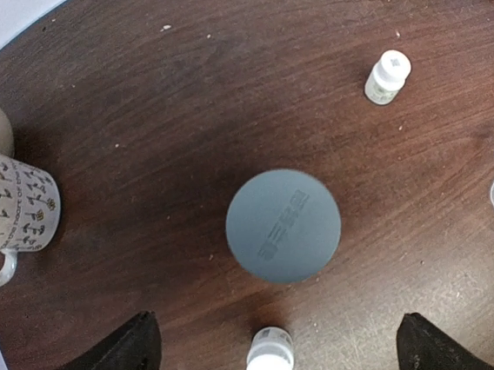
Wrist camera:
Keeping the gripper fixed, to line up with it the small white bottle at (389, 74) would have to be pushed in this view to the left.
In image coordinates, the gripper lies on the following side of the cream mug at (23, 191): right.
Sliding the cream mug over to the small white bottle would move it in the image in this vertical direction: up.
